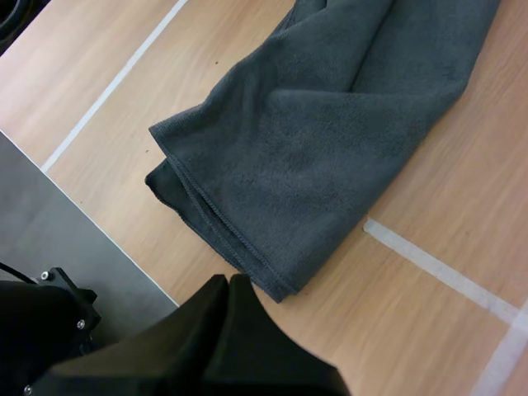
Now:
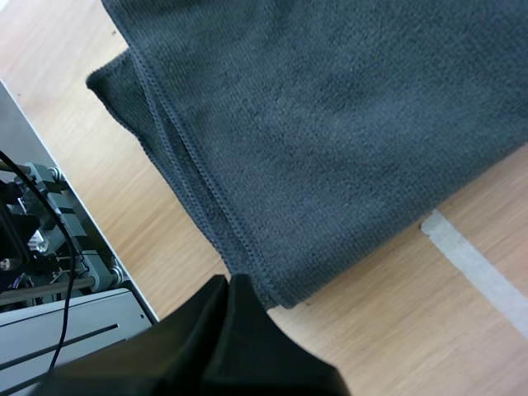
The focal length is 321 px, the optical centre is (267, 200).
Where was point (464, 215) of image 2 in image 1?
[385, 216]
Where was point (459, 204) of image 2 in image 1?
[381, 210]
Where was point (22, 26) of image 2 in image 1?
[81, 157]
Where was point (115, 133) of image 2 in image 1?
[156, 213]
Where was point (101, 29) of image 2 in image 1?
[138, 148]
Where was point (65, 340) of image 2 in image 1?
out of view
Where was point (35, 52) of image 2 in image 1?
[91, 172]
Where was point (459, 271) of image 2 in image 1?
[391, 249]
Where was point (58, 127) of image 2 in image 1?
[113, 217]
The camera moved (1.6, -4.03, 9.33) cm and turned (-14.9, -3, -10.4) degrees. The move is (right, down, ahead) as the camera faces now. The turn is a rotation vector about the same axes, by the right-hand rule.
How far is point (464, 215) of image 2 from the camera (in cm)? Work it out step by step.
Match in image 1: (385, 216)
Lens distortion: small
With the camera's turn undone = (385, 216) rotated by (14.9, 3, 10.4) degrees = (409, 155)
Disparity in y = 155 − 215 = -60 px
Pixels from centre = 155 − 200 = -45 px
Depth = (focal length × move down − pixels from centre × move ahead) / disparity = (321 × (-4.03) − (-45) × 9.33) / (-60) = (-1293.63 − (-419.85)) / (-60) = -873.78 / (-60) = 14.6 cm
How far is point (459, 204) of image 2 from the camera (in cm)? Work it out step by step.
Match in image 1: (381, 210)
Lens distortion: small
With the camera's turn undone = (381, 210) rotated by (14.9, 3, 10.4) degrees = (406, 148)
Disparity in y = 148 − 204 = -56 px
Pixels from centre = 148 − 200 = -52 px
Depth = (focal length × move down − pixels from centre × move ahead) / disparity = (321 × (-4.03) − (-52) × 9.33) / (-56) = (-1293.63 − (-485.16)) / (-56) = -808.47 / (-56) = 14.4 cm
